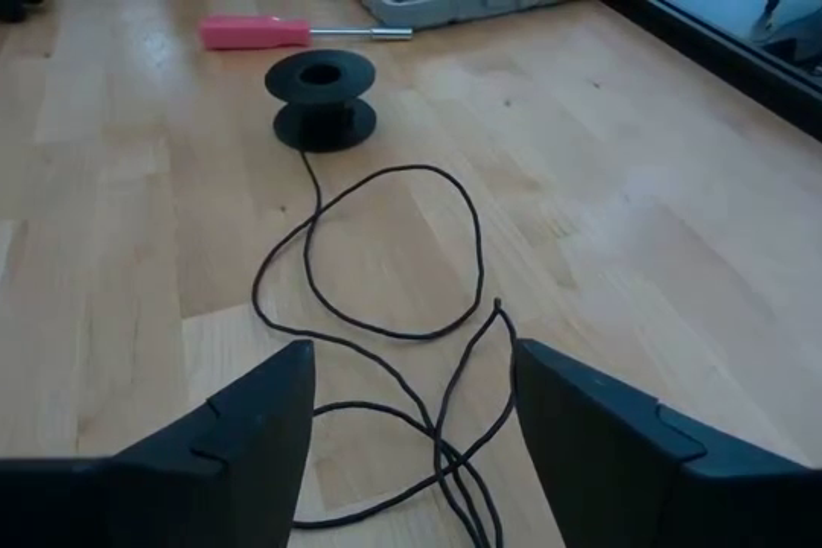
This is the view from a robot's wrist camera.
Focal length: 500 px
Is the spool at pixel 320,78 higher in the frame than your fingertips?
Yes.
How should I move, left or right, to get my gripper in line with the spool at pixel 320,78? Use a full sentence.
Relative to my fingers, the spool at pixel 320,78 is on my left.
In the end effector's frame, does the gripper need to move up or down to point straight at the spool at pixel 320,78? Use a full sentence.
To aim directly at the spool at pixel 320,78, the end effector must shift, in its own frame, up.
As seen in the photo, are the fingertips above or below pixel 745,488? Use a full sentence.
The fingertips appear above pixel 745,488 in the photo.
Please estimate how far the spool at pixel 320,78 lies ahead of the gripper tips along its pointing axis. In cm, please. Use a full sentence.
The along-axis distance from the fingertips to the spool at pixel 320,78 works out to 23.2 cm.
